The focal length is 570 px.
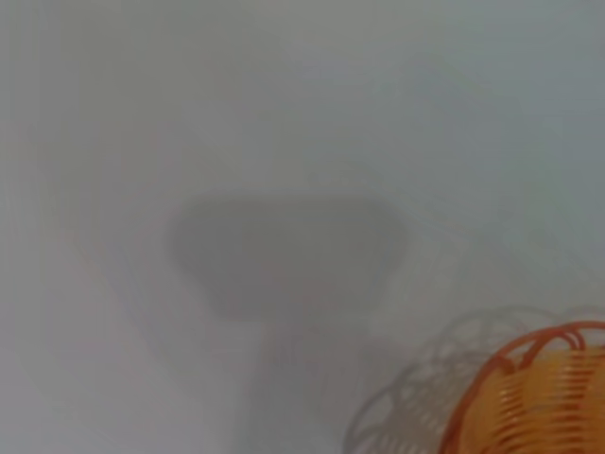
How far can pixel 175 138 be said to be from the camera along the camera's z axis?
27.1cm

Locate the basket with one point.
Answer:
(544, 393)

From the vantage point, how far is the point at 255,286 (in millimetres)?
242

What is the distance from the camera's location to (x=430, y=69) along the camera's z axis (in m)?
0.320

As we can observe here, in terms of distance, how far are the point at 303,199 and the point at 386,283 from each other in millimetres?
54

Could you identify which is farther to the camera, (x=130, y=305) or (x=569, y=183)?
(x=569, y=183)

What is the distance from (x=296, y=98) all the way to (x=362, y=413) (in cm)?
15.7

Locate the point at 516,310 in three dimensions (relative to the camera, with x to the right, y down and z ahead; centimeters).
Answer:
(9.7, 3.6, 25.7)

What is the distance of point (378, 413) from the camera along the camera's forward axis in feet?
0.741

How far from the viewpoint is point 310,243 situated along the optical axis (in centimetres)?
25.6

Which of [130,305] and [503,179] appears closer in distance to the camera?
[130,305]

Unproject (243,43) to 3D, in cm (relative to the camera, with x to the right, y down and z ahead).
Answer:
(-2.8, -9.8, 30.6)

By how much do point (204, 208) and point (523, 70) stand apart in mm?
203

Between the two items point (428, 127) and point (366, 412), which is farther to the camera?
point (428, 127)

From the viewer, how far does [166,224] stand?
24.9 centimetres

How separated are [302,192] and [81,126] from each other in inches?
4.16

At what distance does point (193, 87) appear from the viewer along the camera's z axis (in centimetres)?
28.7

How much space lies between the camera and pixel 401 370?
0.236 meters
